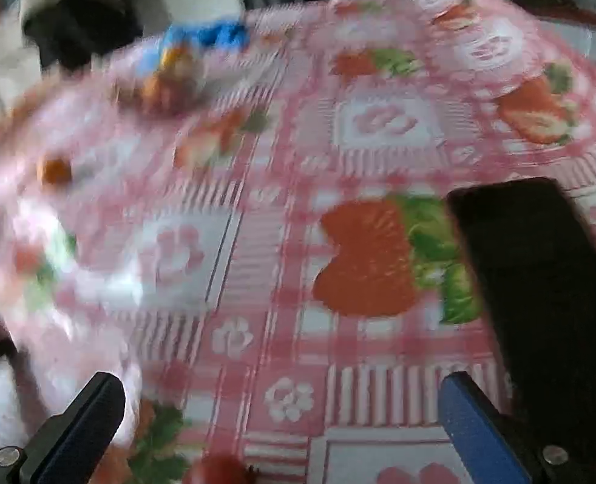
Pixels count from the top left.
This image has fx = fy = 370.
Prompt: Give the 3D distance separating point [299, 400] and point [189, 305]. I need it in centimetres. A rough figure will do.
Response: 7 centimetres

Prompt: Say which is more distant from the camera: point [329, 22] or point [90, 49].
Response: point [90, 49]

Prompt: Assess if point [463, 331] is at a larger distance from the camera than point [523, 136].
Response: nope

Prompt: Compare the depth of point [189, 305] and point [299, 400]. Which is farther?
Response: point [189, 305]

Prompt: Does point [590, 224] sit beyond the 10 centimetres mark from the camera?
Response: yep

